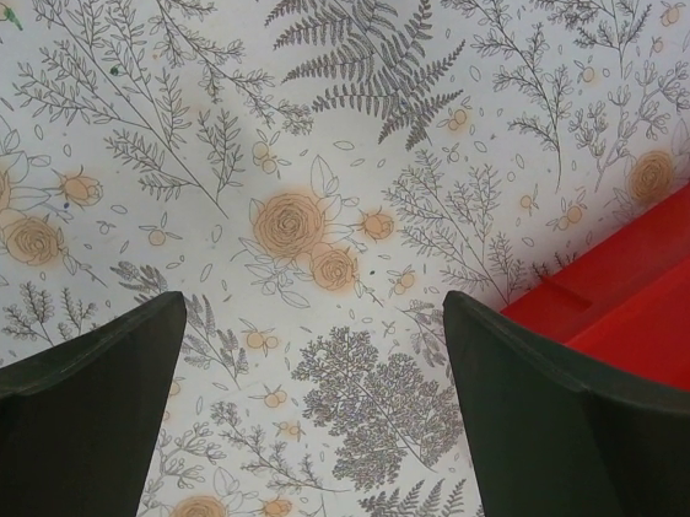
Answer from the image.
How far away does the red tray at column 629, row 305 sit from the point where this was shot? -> approx. 27 cm
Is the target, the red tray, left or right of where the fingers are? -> right
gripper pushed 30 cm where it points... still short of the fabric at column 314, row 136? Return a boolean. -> false
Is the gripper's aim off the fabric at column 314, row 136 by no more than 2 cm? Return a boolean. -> false
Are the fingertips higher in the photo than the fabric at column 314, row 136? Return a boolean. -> false
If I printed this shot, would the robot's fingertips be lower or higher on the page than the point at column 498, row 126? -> lower
